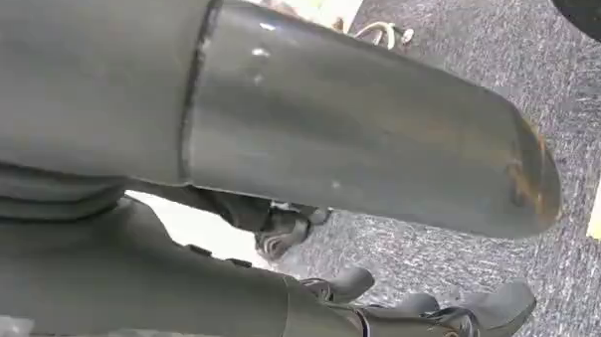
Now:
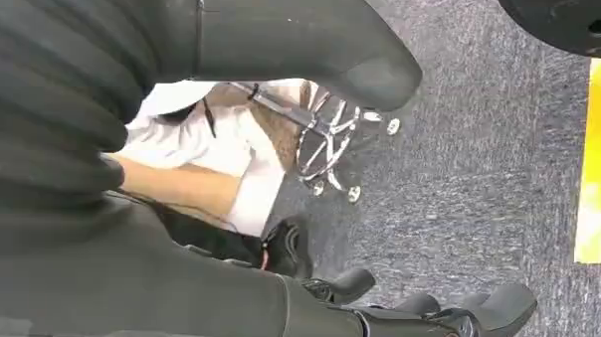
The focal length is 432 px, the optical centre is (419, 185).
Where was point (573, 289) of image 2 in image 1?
[581, 262]
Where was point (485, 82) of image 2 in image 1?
[522, 39]
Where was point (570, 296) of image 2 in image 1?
[577, 269]
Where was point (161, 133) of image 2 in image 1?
hidden
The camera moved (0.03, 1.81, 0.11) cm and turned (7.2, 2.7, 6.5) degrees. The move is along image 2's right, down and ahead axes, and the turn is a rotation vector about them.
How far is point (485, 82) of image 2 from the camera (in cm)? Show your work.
Same point in image 1: (522, 39)
Lens distortion: small
Without the rotation = (522, 39) rotated by (-7.2, -2.7, -6.5) degrees = (484, 89)
Shift in y = 89 − 82 = 7 px, too small to triangulate
Estimated depth ≈ 110.6 cm
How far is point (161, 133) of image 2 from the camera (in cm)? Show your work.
Same point in image 1: hidden, so can't triangulate
Estimated depth ≈ 125.8 cm
